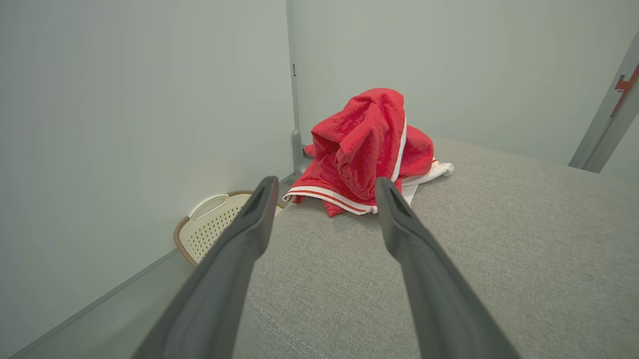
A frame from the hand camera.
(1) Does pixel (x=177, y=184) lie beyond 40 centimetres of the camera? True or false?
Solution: true
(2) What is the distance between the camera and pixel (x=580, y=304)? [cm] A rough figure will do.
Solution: 20 centimetres
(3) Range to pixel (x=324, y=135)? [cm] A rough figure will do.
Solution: 30 centimetres
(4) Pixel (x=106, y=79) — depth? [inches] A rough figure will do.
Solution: 16 inches
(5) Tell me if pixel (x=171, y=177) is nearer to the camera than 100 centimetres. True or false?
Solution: true
